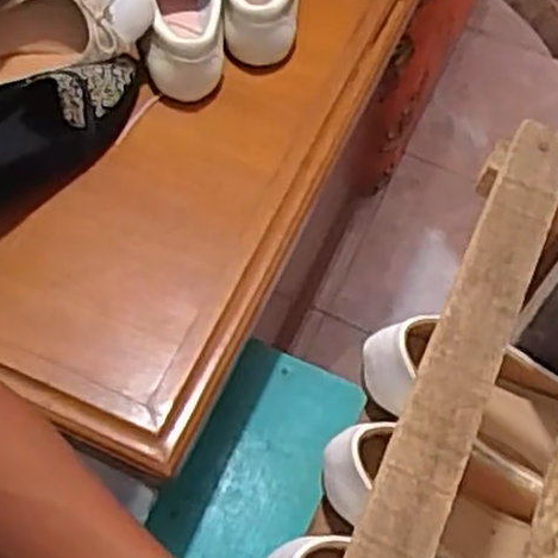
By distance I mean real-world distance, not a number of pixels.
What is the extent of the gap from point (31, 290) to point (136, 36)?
258 millimetres

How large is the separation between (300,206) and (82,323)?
21.6 cm

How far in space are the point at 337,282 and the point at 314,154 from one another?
85.8 centimetres

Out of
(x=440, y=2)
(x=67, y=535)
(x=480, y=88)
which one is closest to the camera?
(x=67, y=535)

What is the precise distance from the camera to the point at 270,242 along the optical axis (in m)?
0.764

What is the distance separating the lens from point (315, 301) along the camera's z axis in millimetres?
1659

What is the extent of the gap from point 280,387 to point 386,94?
28.17 inches

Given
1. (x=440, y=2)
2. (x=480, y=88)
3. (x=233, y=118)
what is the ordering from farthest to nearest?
(x=480, y=88) → (x=440, y=2) → (x=233, y=118)

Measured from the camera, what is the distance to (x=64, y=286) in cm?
72.3

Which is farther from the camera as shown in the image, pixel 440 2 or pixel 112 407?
pixel 440 2

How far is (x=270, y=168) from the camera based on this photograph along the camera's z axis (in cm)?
80.5

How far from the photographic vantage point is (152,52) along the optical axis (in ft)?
2.624

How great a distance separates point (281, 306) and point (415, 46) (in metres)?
0.548

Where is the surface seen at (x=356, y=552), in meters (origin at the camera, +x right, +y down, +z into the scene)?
(0.029, 0.103, 0.346)

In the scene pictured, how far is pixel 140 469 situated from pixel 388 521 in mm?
347

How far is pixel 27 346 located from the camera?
2.278 ft

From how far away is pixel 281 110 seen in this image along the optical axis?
83.2cm

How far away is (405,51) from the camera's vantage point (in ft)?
4.311

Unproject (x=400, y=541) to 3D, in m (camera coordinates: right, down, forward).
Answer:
(0.046, 0.099, 0.348)

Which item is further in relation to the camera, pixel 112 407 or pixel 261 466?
pixel 261 466

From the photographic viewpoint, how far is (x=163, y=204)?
776 mm

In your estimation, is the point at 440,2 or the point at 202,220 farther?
the point at 440,2

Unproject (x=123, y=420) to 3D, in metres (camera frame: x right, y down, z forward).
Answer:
(-0.116, 0.105, 0.674)
